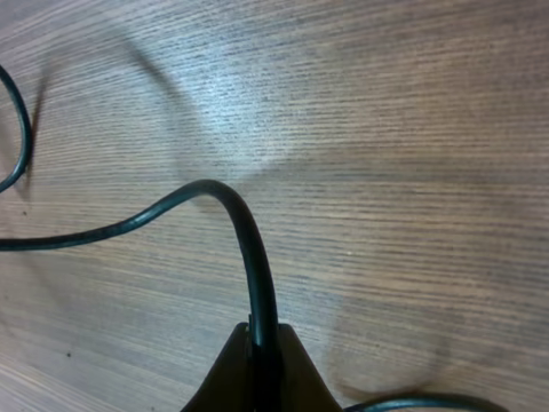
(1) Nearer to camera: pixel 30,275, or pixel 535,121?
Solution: pixel 535,121
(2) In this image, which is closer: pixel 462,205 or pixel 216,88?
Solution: pixel 462,205
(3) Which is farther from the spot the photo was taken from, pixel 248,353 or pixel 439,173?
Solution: pixel 439,173
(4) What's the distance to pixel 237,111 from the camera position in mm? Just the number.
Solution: 162
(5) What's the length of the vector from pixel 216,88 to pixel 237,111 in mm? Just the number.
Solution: 14
